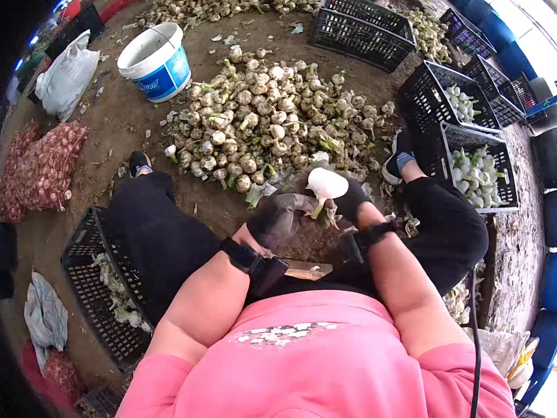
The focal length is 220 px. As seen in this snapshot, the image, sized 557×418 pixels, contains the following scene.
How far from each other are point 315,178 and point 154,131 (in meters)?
0.696

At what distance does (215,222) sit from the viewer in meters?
0.658

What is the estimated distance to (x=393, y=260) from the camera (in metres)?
0.300

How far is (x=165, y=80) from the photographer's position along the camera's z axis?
59.9 centimetres

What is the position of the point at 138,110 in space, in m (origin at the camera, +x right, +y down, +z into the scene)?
(-0.601, -0.408, 0.687)

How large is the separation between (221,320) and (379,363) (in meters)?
0.210

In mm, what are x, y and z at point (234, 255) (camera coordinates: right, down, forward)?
(-68, 70, 322)

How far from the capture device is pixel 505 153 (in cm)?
46.5

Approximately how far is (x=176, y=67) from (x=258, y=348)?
849 mm

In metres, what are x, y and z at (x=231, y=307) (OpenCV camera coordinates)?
(-0.070, 0.137, 0.276)

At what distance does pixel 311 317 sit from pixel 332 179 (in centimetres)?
19.3

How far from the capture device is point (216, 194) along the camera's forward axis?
2.195 feet

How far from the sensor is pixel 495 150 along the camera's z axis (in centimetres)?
49.6

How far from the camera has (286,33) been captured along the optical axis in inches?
30.04

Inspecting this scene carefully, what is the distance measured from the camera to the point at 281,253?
64.4 cm

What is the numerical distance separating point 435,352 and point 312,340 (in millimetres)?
137

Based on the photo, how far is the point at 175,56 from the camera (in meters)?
0.540
